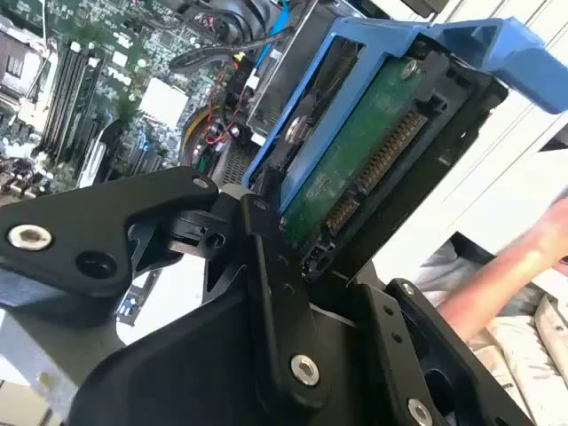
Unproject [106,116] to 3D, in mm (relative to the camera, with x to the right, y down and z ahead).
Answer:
(-207, -112, 412)

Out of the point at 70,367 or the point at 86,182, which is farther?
the point at 86,182

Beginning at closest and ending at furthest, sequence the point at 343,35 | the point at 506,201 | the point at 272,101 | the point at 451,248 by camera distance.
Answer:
the point at 343,35, the point at 272,101, the point at 506,201, the point at 451,248

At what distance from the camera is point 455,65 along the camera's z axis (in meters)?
0.085

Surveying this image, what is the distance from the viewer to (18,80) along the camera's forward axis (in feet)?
1.279

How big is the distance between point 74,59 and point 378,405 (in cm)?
43.4

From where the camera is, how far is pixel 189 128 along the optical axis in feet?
1.172

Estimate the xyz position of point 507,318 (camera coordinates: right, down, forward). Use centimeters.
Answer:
(49.8, 23.7, 77.1)

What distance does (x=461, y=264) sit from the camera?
81.4cm

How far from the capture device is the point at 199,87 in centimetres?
39.7

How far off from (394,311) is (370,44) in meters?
0.089

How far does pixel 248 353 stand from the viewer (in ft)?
0.231

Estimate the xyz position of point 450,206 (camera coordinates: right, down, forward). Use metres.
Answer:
(0.242, -0.007, 0.505)

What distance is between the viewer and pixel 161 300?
51.3cm

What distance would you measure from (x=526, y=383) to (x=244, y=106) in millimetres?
750

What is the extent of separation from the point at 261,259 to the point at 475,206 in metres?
0.507

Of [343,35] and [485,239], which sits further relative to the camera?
[485,239]

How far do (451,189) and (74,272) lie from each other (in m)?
0.507

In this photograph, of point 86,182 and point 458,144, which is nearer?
point 458,144

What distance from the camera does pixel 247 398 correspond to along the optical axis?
62 mm

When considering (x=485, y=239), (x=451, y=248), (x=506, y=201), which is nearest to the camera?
(x=506, y=201)

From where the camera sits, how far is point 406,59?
3.90 inches

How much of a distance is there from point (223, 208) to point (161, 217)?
2.5 cm
